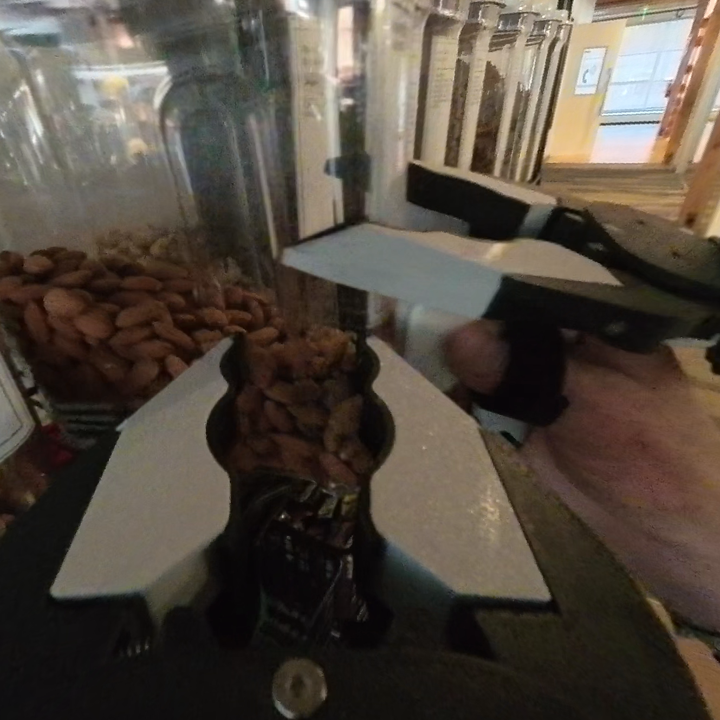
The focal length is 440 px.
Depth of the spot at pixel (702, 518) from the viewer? 18.3 centimeters
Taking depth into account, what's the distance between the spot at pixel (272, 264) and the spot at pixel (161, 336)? 4.7 centimeters
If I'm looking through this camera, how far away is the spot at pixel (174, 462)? 7.9 centimeters
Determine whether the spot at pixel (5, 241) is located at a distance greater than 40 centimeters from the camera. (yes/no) No
